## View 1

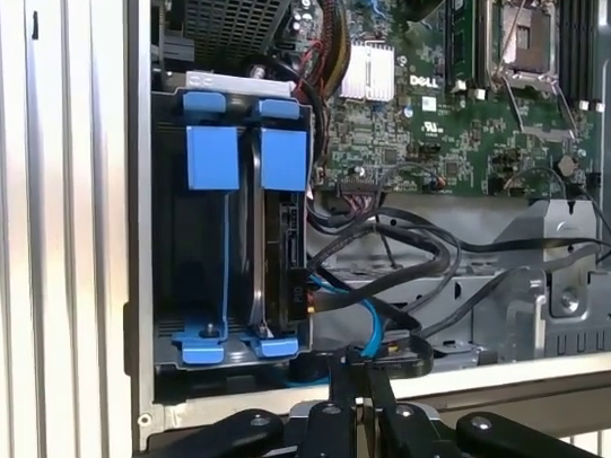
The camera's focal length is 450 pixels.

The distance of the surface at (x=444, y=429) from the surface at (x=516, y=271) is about 6.7 in.
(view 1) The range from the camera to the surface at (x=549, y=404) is 8.6 in.
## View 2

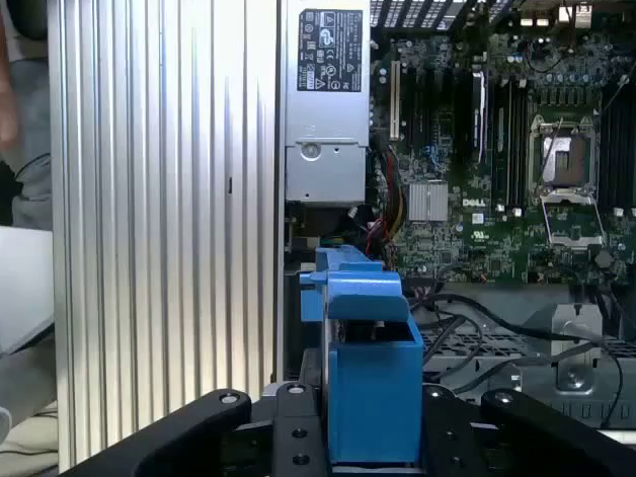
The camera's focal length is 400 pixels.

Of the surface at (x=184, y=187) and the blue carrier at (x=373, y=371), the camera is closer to the blue carrier at (x=373, y=371).
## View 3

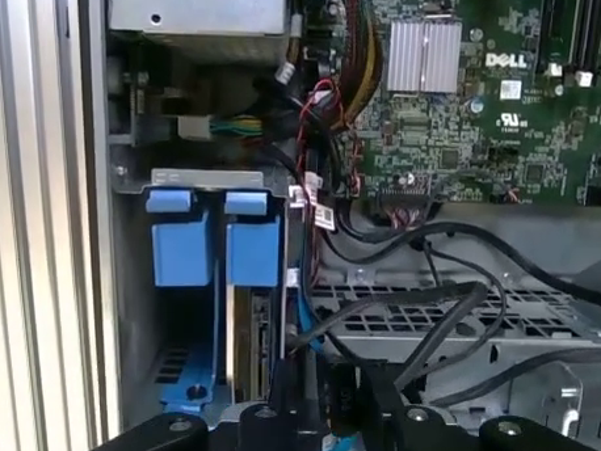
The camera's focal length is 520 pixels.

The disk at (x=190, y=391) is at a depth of 10.1 in.
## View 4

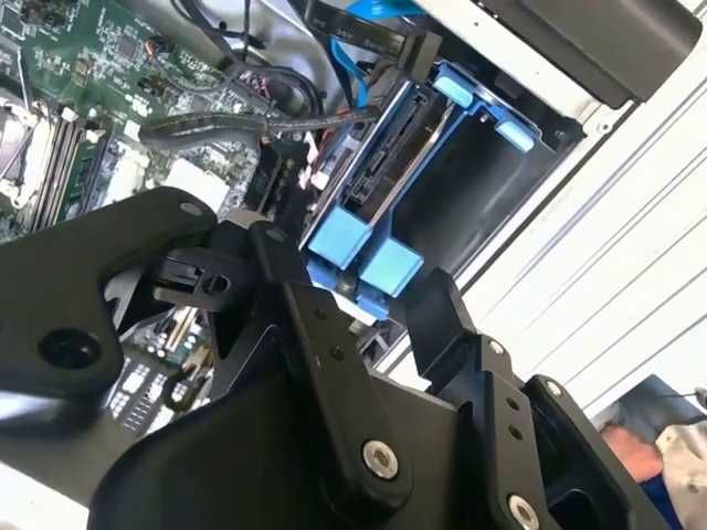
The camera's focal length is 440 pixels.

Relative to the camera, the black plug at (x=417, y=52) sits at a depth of 5.0 in.
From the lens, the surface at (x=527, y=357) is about 16.7 in away.
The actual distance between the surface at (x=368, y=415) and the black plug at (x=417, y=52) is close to 4.1 in.
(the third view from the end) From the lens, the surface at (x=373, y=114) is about 17.7 in away.
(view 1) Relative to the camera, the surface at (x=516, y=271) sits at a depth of 9.8 in.
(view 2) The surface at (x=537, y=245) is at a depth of 18.2 in.
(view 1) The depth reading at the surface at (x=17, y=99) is 12.2 in.
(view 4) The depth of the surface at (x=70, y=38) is 11.9 in.
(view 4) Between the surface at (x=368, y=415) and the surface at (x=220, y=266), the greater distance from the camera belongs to the surface at (x=220, y=266).
